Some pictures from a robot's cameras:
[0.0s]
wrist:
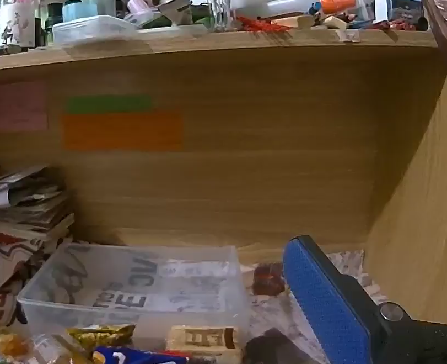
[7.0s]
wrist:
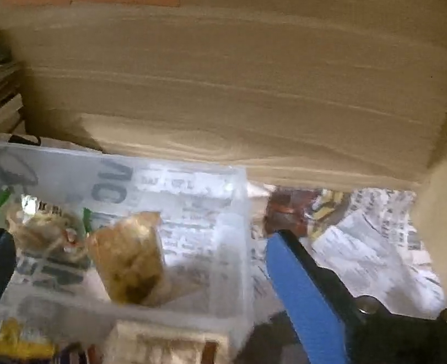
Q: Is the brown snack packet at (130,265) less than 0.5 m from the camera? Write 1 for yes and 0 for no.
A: 1
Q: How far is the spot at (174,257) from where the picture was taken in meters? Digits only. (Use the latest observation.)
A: 0.307
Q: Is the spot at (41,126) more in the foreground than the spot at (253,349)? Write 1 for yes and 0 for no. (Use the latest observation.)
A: 0
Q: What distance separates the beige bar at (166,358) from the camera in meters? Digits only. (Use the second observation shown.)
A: 0.177
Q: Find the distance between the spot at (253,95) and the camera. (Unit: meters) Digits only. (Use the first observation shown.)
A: 0.495
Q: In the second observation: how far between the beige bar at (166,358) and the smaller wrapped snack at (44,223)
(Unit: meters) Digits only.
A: 0.158
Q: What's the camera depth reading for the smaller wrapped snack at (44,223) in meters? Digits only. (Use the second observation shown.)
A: 0.257
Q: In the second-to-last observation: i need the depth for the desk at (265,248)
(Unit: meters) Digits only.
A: 0.561
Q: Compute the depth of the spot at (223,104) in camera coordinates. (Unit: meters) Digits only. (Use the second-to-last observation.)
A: 0.500
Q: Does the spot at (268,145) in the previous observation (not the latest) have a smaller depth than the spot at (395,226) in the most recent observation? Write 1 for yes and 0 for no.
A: 0
